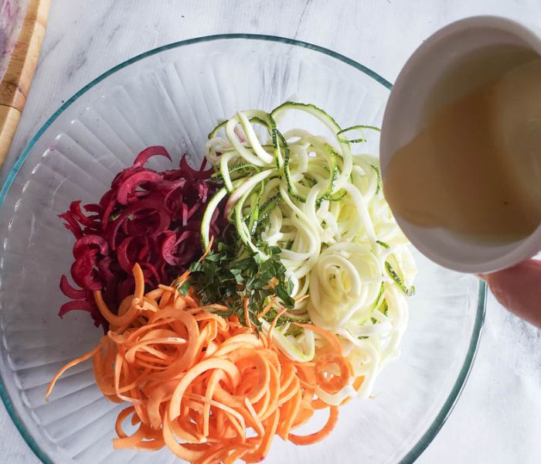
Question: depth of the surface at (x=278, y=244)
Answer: 435 mm

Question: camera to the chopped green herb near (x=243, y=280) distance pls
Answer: 406 mm

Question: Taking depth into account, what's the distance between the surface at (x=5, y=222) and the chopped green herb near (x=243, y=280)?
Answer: 151 mm

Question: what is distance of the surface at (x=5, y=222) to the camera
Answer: 459 mm

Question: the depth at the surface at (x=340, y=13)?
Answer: 505 mm

